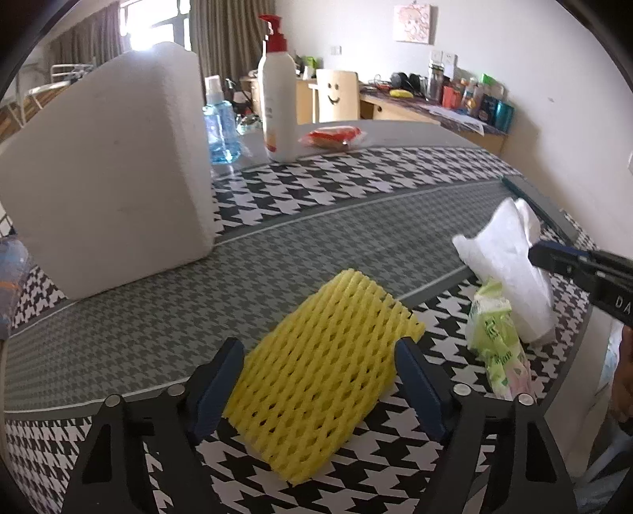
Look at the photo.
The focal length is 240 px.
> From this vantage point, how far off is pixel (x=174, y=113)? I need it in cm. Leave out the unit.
9.5
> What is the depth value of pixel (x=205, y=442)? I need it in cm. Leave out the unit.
9.6
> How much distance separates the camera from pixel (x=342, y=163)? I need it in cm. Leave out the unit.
28.7
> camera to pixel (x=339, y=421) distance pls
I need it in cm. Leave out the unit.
9.4
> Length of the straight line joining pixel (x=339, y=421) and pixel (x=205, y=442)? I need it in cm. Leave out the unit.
7.2
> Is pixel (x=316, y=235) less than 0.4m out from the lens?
Yes.
